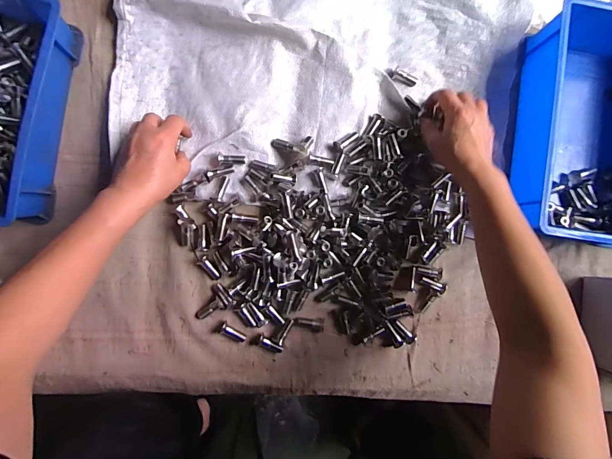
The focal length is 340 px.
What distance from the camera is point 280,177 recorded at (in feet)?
1.470

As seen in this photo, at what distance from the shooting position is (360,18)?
476mm

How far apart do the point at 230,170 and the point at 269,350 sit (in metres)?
0.244

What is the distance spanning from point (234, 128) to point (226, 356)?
0.971 feet

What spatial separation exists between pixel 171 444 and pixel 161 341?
117mm

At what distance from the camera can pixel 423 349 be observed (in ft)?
1.564

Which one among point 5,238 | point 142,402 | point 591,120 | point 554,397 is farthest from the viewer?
point 591,120

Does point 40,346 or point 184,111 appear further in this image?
point 184,111

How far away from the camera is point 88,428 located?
12.79 inches

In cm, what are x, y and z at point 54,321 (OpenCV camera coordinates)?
(-22.0, 8.1, 30.0)

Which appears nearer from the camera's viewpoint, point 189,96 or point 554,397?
point 554,397

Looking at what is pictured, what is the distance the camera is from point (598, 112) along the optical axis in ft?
1.698

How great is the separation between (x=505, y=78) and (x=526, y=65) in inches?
1.55

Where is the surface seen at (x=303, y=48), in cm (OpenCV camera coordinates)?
(-0.4, -24.3, 46.0)

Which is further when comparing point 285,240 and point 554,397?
point 285,240

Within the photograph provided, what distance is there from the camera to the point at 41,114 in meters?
0.370

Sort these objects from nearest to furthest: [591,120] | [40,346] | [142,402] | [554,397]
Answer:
1. [554,397]
2. [40,346]
3. [142,402]
4. [591,120]

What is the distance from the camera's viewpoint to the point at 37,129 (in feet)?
1.217

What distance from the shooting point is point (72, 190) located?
0.434m

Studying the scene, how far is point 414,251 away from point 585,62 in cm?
39.5

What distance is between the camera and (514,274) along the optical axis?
0.337m

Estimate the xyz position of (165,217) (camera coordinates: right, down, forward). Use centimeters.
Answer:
(-18.4, -1.5, 44.8)

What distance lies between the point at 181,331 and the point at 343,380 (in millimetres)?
223
